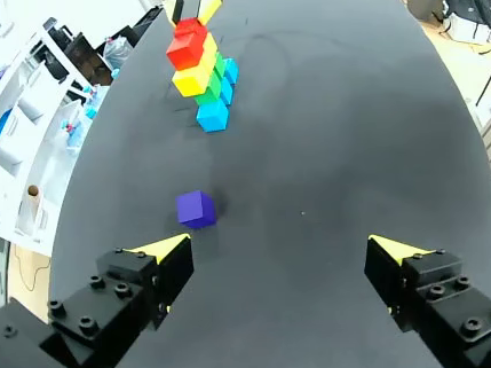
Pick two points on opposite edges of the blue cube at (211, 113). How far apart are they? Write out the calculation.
Real size ≈ 3.6 cm
Endpoints: (208, 104), (217, 130)
Apparent size = sqrt((217 - 208)^2 + (130 - 104)^2) = 28 px
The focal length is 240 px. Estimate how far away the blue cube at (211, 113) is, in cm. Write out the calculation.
Depth = focal length * real size / apparent size = 240 * 3.6 / 28 = 30.9 cm
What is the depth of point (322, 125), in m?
0.285
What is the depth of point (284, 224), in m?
0.234
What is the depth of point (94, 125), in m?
0.405
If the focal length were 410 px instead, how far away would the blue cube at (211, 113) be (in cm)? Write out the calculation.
Depth = focal length * real size / apparent size = 410 * 3.6 / 28 = 52.7 cm
